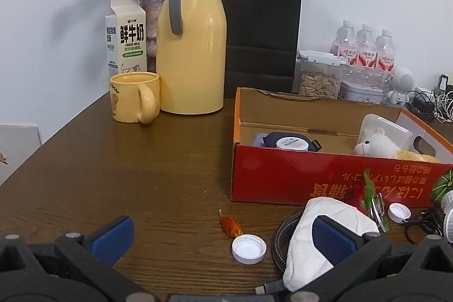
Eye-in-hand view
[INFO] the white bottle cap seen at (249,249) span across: 3.0 centimetres
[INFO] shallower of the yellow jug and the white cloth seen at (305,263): the white cloth
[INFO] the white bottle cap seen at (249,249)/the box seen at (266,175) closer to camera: the white bottle cap
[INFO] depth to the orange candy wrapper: 25.7 centimetres
